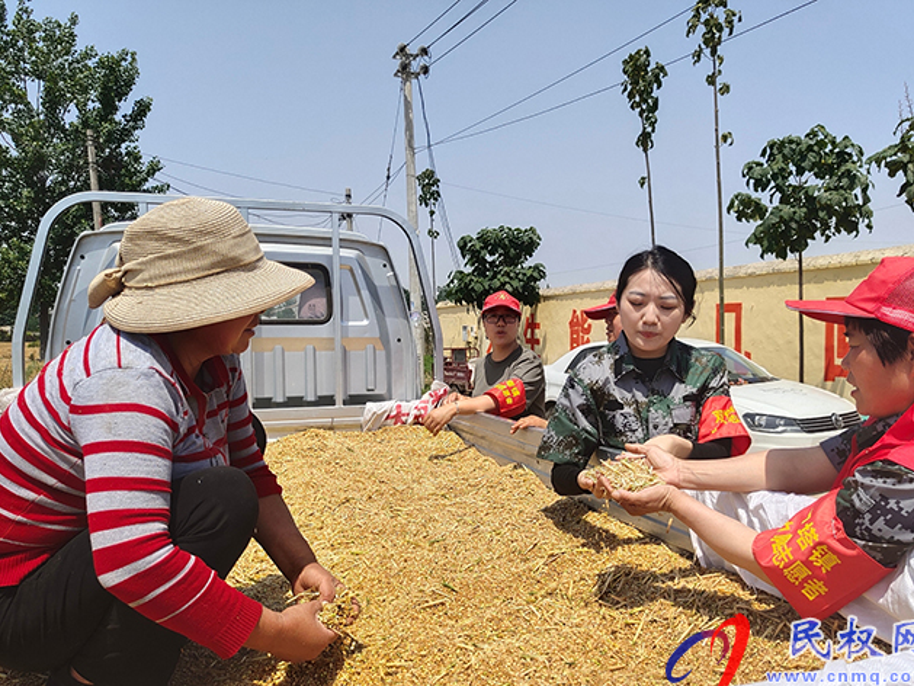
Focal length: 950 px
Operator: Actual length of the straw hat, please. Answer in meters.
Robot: 0.35 metres.
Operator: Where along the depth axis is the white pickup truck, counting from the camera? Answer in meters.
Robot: 3.22 metres.
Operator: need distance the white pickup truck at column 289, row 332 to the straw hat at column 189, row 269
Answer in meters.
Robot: 1.74 metres.
